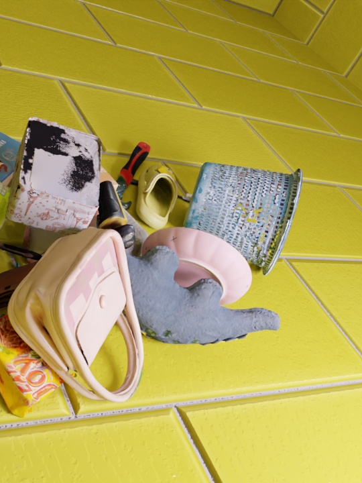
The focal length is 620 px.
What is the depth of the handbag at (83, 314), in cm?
84.7
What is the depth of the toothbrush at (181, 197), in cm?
137.7
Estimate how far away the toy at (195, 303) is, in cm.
97.5
